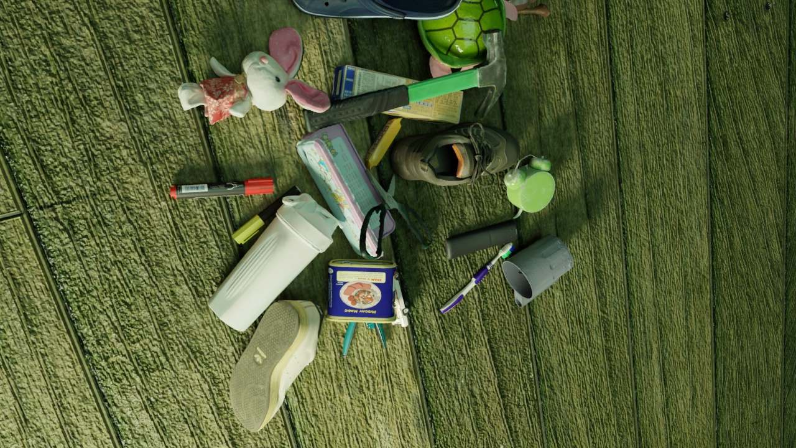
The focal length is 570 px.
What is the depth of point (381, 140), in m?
0.91
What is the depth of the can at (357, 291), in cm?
93.0
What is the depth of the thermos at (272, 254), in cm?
86.1
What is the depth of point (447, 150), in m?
0.87
